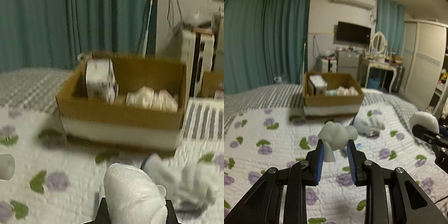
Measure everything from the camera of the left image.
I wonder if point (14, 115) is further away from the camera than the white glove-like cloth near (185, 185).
yes
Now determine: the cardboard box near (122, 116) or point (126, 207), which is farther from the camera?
the cardboard box near (122, 116)
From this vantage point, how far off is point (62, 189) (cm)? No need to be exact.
36 cm
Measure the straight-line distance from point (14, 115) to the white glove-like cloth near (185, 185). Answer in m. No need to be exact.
0.42 m
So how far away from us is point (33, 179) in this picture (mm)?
373 mm
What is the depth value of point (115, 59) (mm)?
519 mm
